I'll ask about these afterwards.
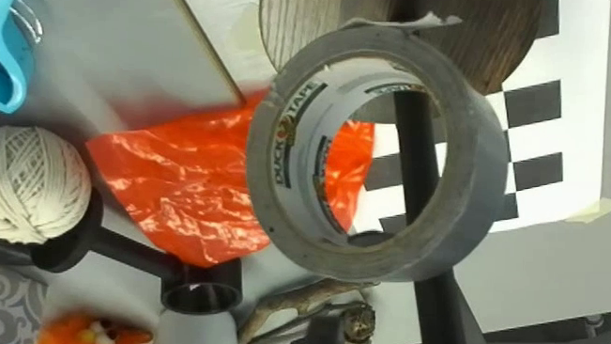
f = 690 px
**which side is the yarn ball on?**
Left

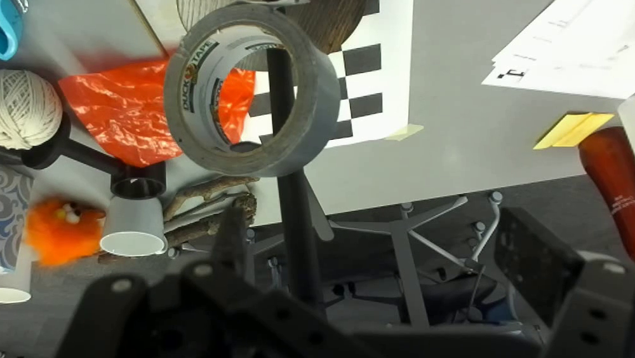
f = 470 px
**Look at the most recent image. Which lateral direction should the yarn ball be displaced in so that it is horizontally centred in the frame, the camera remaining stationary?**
Right

